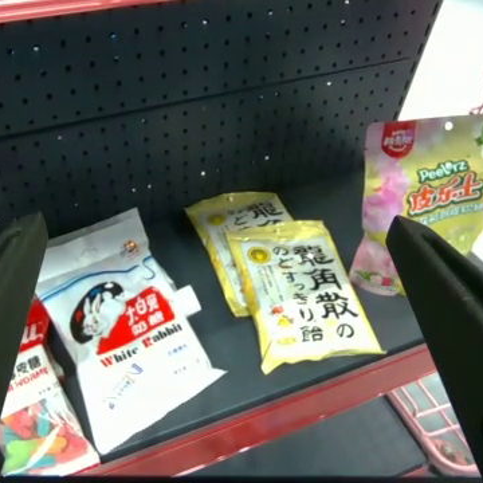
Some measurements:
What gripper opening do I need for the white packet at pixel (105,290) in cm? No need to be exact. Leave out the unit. 12
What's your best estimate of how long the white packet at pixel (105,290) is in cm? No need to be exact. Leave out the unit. 22
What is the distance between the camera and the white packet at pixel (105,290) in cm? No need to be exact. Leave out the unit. 46
